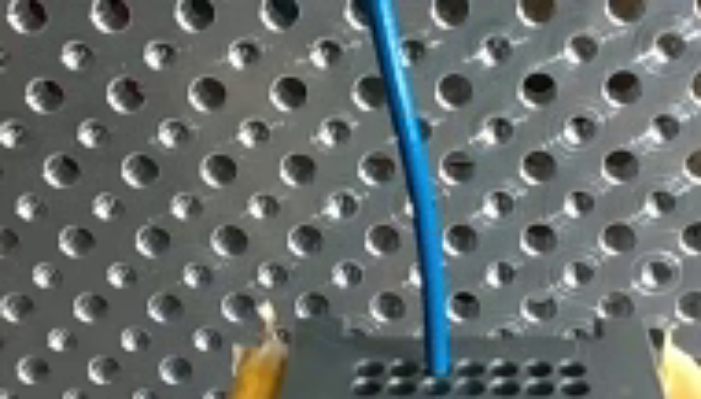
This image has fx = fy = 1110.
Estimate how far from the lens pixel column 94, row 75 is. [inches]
Roughly 10.9 inches from the viewpoint.
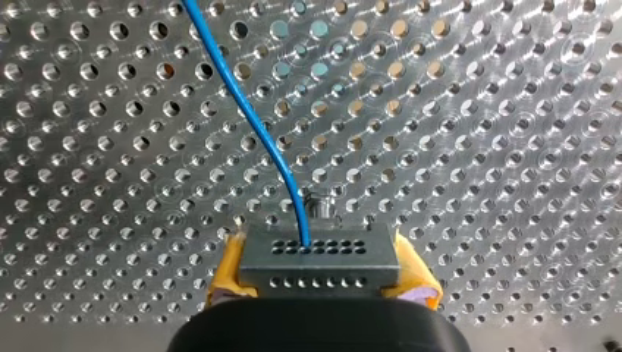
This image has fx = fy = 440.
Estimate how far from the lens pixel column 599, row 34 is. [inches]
Roughly 8.7 inches from the viewpoint.
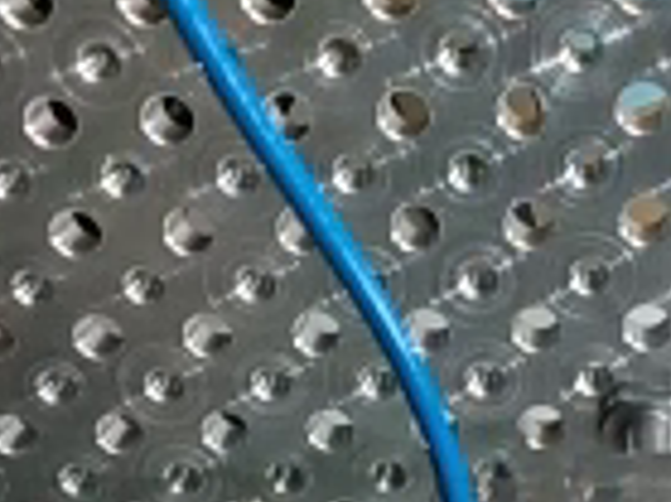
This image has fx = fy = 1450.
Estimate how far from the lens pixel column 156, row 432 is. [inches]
Roughly 11.1 inches from the viewpoint.
